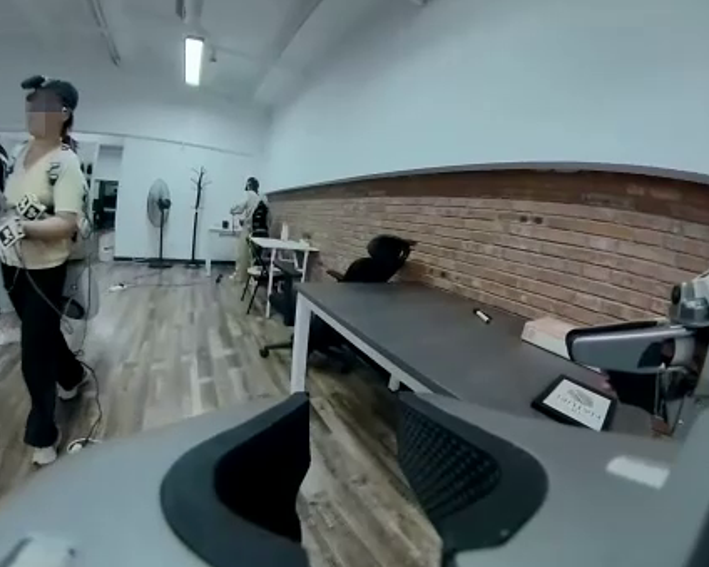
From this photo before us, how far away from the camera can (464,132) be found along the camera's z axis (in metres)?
1.078

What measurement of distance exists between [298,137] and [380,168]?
5.862ft

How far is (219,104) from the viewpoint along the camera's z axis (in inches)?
130.80

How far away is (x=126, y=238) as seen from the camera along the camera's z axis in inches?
120.10

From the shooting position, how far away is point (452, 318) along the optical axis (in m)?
0.868

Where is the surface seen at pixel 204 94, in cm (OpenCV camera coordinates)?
(-242.9, -304.6, 313.7)

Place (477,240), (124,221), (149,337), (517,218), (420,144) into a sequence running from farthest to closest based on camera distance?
(124,221) > (149,337) > (420,144) > (477,240) > (517,218)

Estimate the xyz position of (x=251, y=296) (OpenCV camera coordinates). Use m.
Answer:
(-1.097, 0.147, 2.589)

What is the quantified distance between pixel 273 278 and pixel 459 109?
199.1 centimetres

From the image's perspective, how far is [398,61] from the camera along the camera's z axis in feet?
4.640

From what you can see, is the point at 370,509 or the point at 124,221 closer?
the point at 370,509

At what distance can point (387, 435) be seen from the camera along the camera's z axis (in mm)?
1174

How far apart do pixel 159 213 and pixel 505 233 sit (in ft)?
14.327

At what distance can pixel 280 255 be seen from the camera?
8.112 feet

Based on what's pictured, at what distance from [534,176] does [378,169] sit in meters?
0.978

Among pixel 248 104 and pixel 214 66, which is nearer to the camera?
pixel 214 66

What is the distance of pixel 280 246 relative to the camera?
7.394 feet

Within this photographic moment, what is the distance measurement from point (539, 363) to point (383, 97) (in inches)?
72.95

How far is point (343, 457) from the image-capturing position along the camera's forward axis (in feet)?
3.325

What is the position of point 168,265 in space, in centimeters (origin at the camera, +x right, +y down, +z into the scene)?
(-292.7, -27.1, 344.4)

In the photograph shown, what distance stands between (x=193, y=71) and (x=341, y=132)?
2355 mm

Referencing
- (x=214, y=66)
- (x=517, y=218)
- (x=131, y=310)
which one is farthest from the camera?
(x=214, y=66)

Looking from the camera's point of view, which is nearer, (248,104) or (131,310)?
(131,310)
